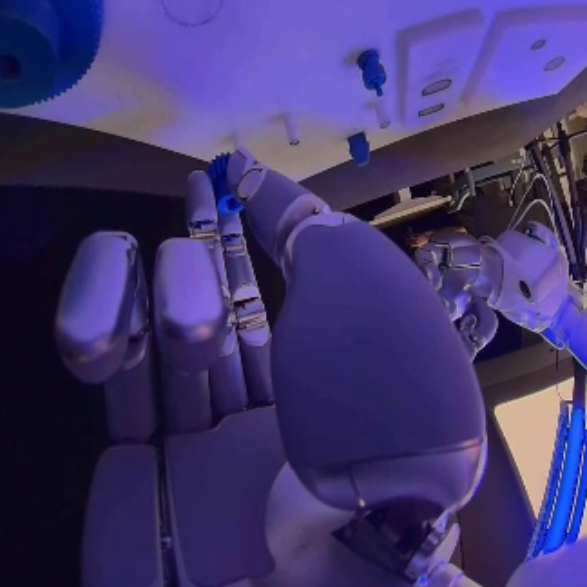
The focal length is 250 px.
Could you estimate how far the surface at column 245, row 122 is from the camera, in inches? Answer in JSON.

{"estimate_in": 6.2}

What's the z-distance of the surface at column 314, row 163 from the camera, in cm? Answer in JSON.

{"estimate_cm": 27.5}

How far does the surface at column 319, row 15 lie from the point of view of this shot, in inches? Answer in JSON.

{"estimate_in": 3.3}

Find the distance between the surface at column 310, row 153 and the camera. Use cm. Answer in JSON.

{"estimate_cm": 24.2}

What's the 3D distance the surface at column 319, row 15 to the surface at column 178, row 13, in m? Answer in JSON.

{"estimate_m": 0.064}

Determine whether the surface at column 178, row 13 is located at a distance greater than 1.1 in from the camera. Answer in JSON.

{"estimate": true}

